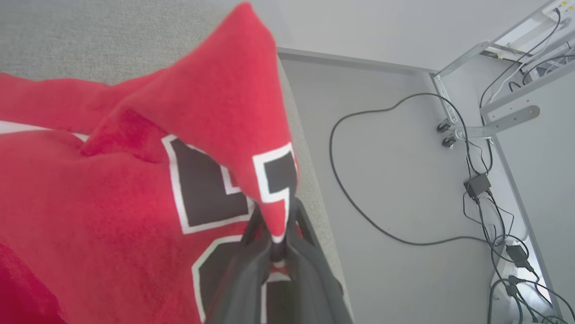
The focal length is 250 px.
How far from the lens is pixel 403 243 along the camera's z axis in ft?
2.290

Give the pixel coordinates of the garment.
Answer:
(72, 182)

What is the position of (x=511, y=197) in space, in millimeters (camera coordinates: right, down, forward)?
(786, 125, 910)

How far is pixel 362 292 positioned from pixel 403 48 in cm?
72.8

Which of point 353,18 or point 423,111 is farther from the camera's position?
point 423,111

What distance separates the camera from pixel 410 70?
96.4 centimetres

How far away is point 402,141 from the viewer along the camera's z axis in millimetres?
827

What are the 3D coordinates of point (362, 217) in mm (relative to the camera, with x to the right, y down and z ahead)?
(197, 146, 678)

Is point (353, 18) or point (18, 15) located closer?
point (18, 15)

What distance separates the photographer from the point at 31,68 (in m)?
0.190

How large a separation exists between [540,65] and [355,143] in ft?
3.529

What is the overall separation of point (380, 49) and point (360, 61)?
7.1cm

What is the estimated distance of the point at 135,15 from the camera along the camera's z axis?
262mm

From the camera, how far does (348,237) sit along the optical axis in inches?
25.41

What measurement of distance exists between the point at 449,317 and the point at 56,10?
3.168 ft

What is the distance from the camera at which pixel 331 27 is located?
26.98 inches

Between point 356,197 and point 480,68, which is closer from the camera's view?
point 356,197

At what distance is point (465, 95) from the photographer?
3.350 ft
